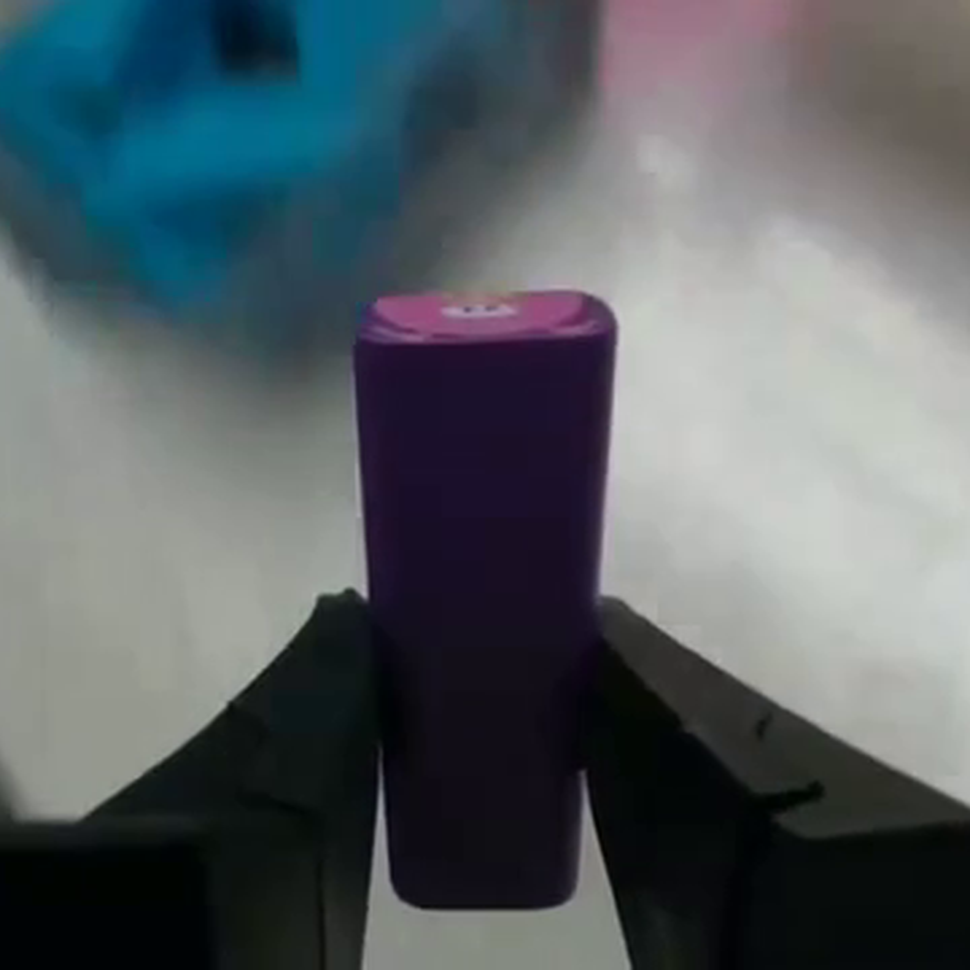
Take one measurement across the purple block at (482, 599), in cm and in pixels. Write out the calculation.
True size ~ 2.3 cm
Edges: (370, 599), (594, 599)
Size in the image = 594 - 370 = 224 px
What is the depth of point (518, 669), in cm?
9.3
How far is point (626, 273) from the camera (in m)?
0.208
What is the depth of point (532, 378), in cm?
8.1
